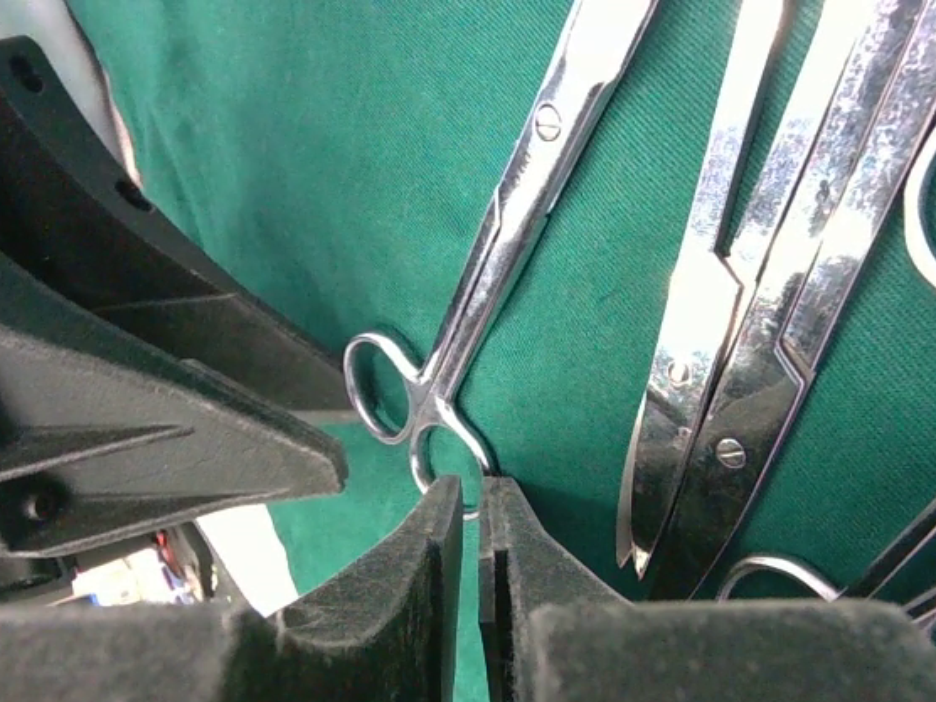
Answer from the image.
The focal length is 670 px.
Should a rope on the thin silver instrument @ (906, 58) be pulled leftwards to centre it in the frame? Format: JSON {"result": "yes"}
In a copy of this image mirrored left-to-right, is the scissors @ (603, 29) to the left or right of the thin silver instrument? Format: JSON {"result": "right"}
